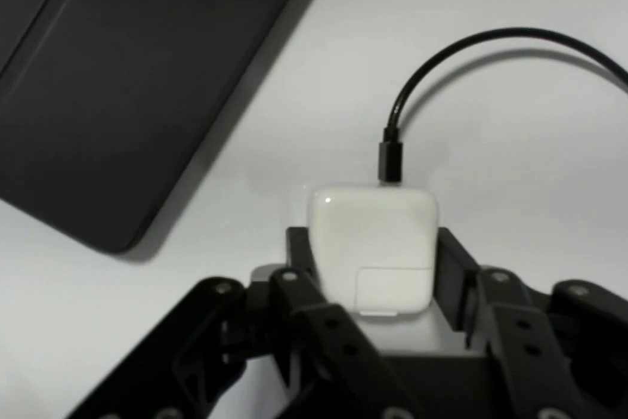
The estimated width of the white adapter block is 4.2 centimeters.
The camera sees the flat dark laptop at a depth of 15.4 centimeters.
